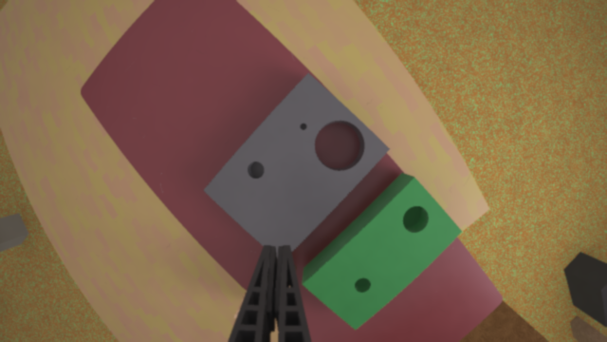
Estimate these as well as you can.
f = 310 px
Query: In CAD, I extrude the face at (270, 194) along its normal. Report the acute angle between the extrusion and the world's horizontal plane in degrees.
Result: 90 deg
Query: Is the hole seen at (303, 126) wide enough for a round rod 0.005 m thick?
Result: yes
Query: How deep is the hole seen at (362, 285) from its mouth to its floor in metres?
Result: 0.014 m
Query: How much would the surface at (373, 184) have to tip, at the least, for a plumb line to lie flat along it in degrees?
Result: 90 deg
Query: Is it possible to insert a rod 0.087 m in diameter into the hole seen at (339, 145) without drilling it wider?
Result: no
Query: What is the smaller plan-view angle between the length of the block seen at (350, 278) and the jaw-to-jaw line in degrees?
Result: 45 deg
